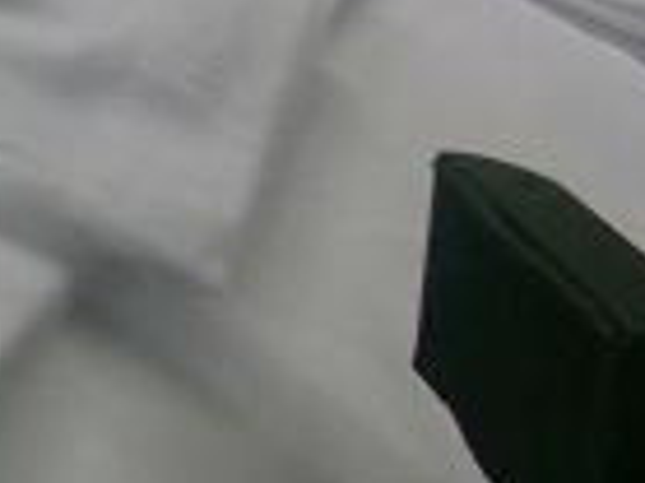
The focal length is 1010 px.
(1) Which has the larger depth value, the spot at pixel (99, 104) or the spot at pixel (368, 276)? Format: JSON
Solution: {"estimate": "spot at pixel (368, 276)"}
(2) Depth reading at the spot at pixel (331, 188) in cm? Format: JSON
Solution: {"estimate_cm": 15.0}
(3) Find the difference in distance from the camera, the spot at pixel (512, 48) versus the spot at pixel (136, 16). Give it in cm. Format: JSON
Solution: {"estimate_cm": 3.4}
